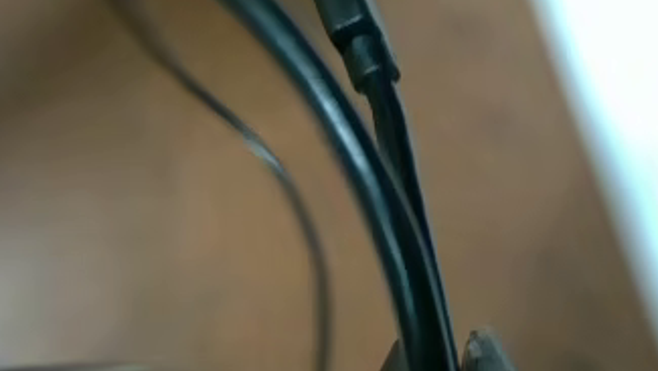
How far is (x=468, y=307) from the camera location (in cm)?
45.8

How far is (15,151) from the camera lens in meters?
0.403

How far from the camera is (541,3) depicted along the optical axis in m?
0.536

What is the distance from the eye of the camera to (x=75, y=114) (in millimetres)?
416

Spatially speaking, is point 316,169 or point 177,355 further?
point 316,169

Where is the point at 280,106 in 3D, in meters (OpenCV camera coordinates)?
(-0.031, -0.054, 0.453)

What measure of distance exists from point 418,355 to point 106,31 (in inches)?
15.64

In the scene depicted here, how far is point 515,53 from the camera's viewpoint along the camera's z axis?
516 millimetres

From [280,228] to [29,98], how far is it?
0.539 ft

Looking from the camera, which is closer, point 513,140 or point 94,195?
point 94,195

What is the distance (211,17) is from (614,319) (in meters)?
0.372

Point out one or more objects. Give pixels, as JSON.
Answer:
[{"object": "cables", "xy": [367, 175]}]

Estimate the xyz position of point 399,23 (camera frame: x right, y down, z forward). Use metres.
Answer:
(0.055, -0.123, 0.492)

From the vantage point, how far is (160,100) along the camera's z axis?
1.414ft

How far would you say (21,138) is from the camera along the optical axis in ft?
1.331

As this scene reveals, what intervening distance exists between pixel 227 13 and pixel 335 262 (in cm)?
18.3

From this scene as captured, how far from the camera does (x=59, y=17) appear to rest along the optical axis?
0.426 metres

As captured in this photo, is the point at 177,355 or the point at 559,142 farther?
the point at 559,142
